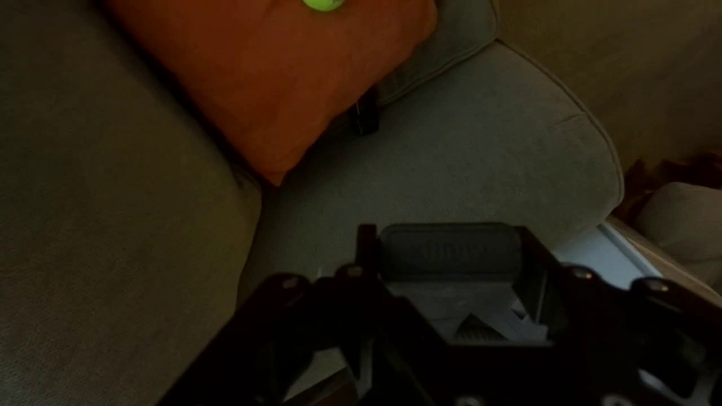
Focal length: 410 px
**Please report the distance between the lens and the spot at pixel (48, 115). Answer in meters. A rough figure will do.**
0.36 m

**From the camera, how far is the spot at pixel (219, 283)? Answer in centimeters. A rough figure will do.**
52 cm

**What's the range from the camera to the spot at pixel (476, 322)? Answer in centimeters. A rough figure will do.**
99 cm

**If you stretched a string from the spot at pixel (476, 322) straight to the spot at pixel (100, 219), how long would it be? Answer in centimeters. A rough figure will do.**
84 cm

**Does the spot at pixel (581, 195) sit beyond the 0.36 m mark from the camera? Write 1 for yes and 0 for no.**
1

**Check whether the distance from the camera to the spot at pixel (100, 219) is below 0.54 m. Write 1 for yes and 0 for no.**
1

